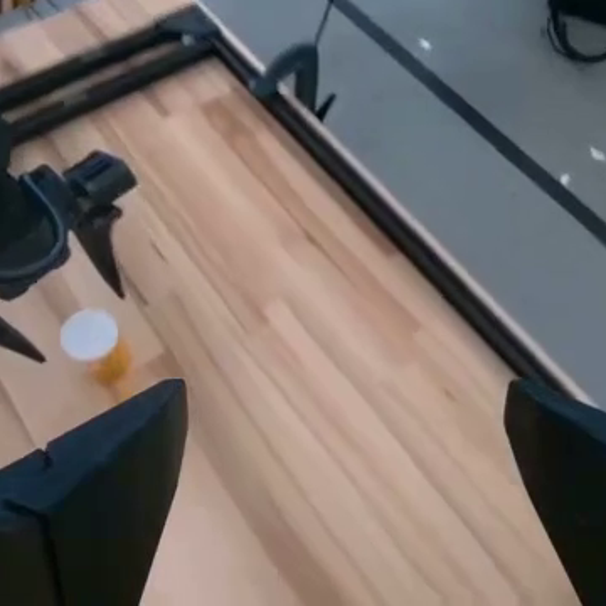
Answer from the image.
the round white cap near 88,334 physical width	4.4 centimetres
